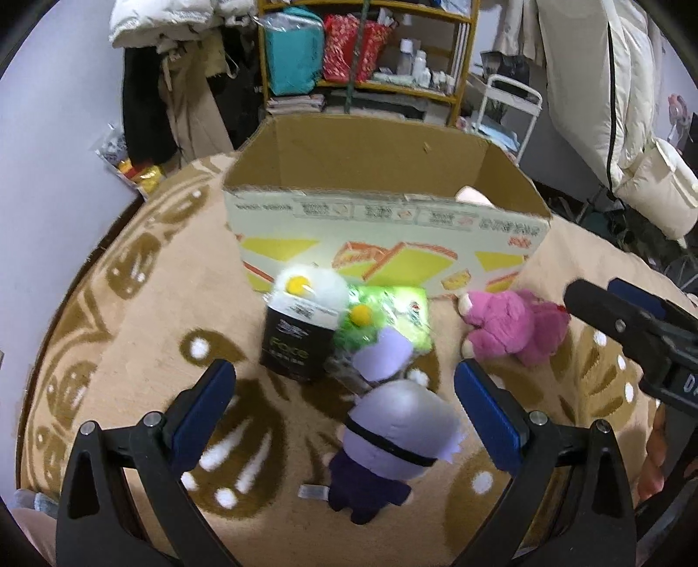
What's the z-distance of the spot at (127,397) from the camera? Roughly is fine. 166 millimetres or so.
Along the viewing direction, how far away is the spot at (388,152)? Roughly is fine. I'd estimate 265 millimetres.
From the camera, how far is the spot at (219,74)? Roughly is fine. About 667 millimetres.
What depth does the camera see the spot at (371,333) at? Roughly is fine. Looks like 187 millimetres.
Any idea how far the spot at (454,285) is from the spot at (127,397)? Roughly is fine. About 313 millimetres apart.
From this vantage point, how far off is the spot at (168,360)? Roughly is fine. I'd say 191 millimetres.
